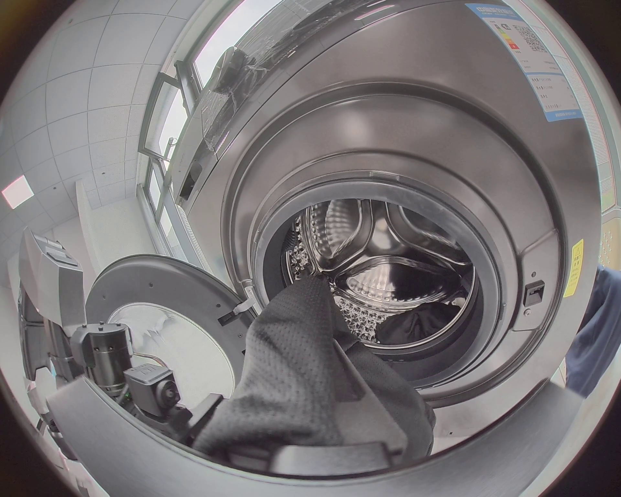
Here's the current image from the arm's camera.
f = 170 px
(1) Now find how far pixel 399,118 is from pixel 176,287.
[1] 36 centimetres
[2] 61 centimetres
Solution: 1
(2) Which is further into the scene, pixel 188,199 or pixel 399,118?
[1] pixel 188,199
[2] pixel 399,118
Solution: 1
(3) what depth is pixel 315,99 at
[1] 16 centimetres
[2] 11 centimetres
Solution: 2
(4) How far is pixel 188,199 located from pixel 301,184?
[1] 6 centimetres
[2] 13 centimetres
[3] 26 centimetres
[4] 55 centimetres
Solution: 3
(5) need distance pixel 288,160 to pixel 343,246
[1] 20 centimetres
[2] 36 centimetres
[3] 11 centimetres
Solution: 2
